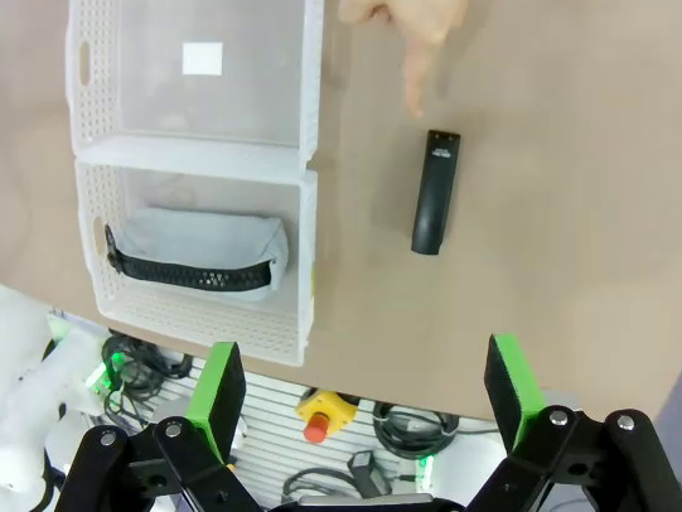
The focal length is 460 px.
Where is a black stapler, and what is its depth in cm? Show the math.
Location: (434, 191)
Endpoints: (426, 253), (444, 131)
Apparent span = sqrt((444 - 426)^2 + (253 - 131)^2) = 123 px
True span ≈ 11.7 cm
Depth = focal length * true span / apparent span = 460 * 11.7 / 123 = 43.8 cm
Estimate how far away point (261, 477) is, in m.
0.877
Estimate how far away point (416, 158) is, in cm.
45.6
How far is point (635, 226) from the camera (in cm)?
42.8
